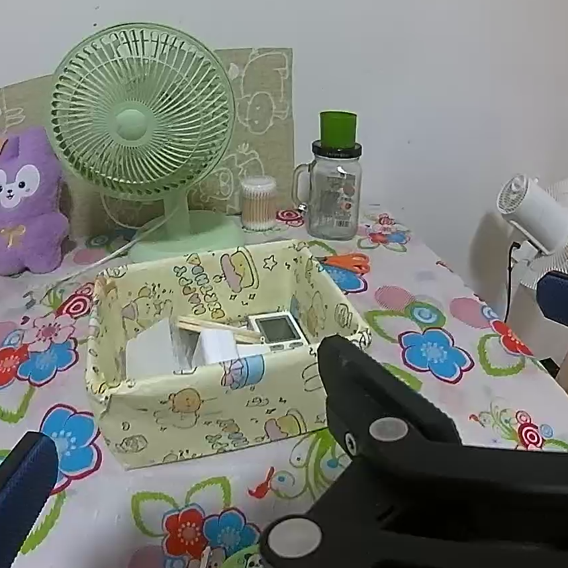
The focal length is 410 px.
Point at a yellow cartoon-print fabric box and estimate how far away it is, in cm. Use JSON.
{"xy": [260, 399], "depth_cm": 27.9}
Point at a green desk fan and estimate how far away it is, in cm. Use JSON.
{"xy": [141, 105], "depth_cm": 38.0}
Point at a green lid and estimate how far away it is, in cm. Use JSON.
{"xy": [335, 123], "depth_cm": 50.1}
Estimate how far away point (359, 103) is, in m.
0.61
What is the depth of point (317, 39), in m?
0.54
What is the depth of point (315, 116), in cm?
62.1
